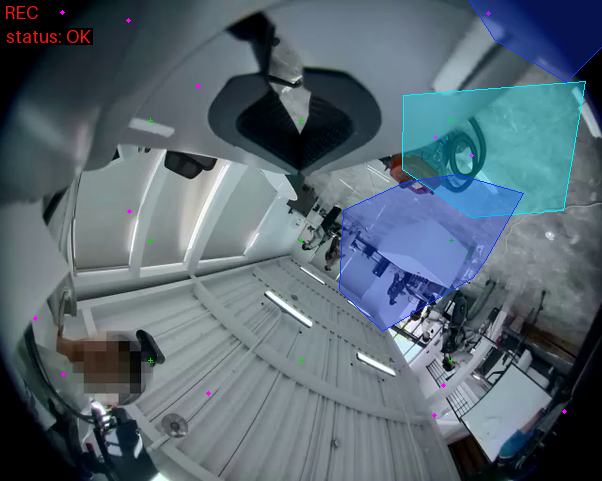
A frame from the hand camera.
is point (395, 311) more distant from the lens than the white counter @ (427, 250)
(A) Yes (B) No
A
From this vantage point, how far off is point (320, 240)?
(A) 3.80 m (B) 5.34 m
A
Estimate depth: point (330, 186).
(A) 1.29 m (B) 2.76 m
B
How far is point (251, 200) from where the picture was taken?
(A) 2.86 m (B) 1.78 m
A
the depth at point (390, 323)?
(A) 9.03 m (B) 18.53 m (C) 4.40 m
C
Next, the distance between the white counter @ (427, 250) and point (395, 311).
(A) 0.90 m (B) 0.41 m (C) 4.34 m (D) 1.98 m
C
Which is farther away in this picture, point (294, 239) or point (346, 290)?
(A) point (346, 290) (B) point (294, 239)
B
